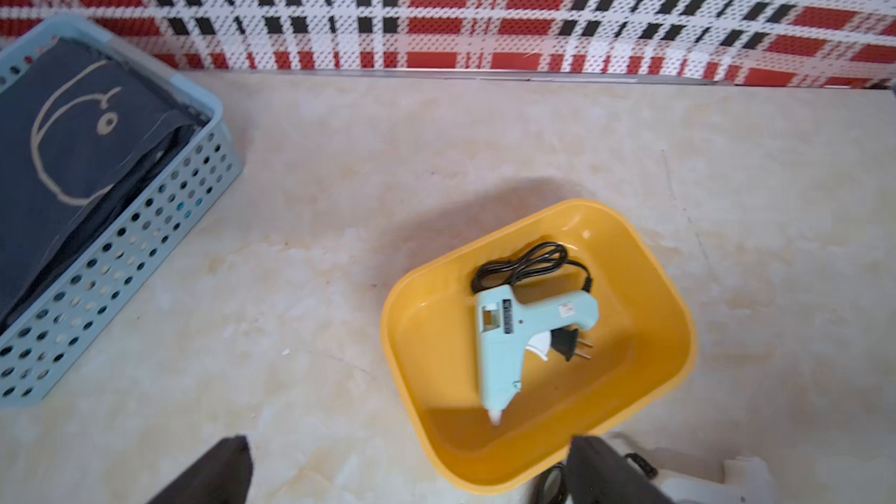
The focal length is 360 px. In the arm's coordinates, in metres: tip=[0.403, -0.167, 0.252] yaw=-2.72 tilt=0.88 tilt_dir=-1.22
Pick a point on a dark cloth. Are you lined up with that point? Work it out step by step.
Dark cloth: pixel (1, 215)
Spot straight below the gripper: (387, 429)
Gap right in the picture ≈ -0.307 m
Gap up in the picture ≈ 0.147 m
Picture right, in the arm's axes = (cos(yaw), sin(yaw)) = (cos(-2.72), sin(-2.72)) = (-0.912, -0.409)
Picture up, in the arm's axes = (-sin(yaw), cos(yaw)) = (0.409, -0.912)
Move = gap right · picture right + gap up · picture up = -0.307 · (-0.912, -0.409) + 0.147 · (0.409, -0.912) = (0.340, -0.009) m
Goal = tip + move = (0.403, -0.167) + (0.340, -0.009) = (0.743, -0.176) m
Distance to move = √(0.340² + (-0.009)²) = 0.340 m
Lined up (within 0.02 m)? 0.340 ≥ 0.02, so no
